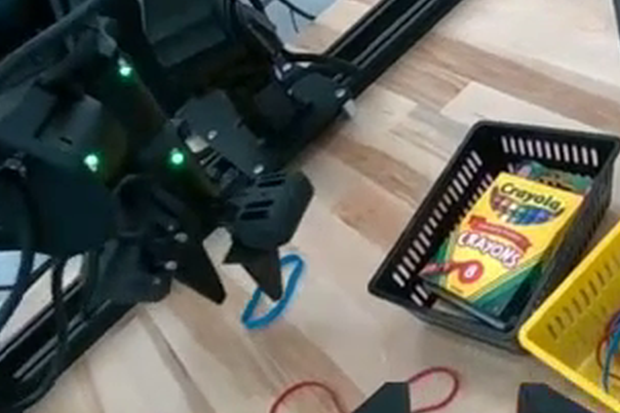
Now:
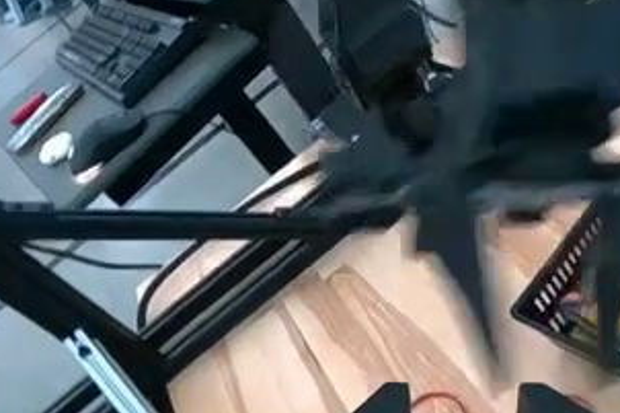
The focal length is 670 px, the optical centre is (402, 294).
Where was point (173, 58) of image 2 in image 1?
hidden
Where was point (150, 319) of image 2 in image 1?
[3, 343]
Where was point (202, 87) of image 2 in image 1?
hidden
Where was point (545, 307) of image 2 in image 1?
[404, 281]
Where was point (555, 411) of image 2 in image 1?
on the gripper
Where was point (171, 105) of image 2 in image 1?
hidden
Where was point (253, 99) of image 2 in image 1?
hidden
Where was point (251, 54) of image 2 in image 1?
hidden
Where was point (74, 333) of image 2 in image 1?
out of view
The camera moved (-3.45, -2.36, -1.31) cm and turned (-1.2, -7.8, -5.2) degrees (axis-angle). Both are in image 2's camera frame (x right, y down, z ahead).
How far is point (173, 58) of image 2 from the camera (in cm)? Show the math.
Match in image 1: hidden, so can't triangulate
Depth by eye ≈ 96.2 cm
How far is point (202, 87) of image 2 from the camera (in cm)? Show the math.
Match in image 1: hidden, so can't triangulate
Depth by eye ≈ 90.4 cm
